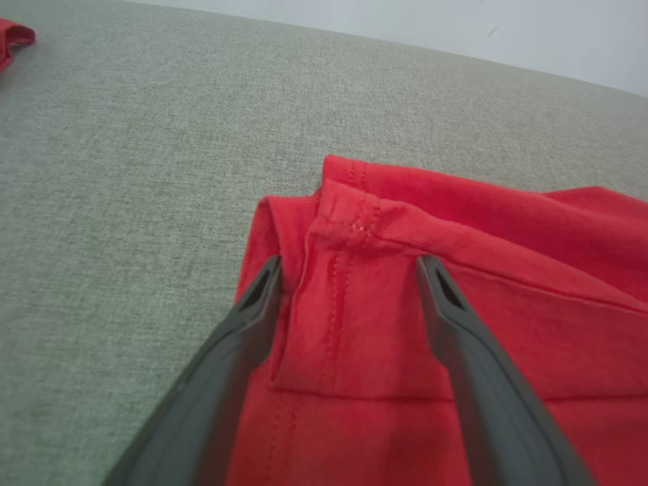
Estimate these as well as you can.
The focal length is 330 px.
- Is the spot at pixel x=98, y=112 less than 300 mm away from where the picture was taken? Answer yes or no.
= yes
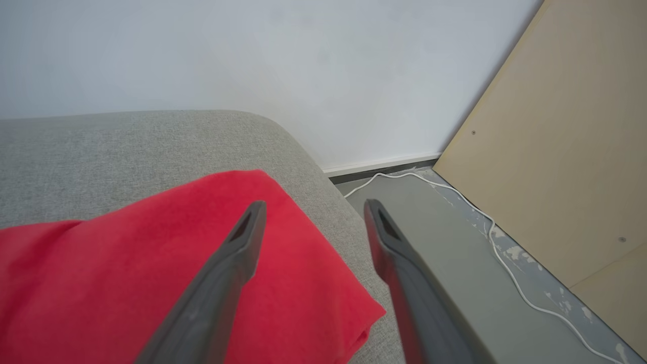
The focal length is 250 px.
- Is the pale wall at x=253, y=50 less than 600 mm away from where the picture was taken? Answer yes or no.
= yes
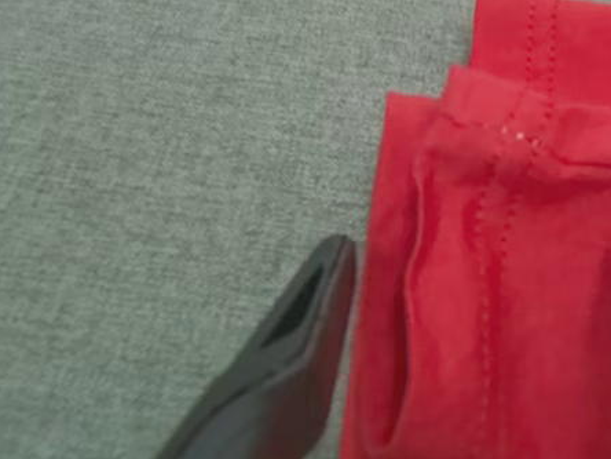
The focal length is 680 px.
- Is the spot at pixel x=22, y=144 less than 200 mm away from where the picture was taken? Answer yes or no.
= yes
